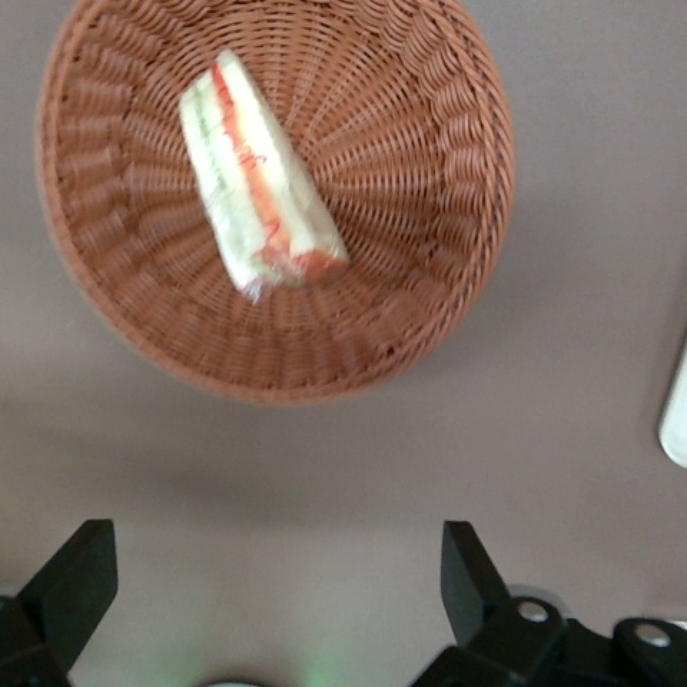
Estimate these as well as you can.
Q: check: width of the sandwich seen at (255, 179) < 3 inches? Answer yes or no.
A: Yes.
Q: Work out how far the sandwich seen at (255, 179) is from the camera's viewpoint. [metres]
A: Looking through the camera, the sandwich seen at (255, 179) is about 0.295 metres away.
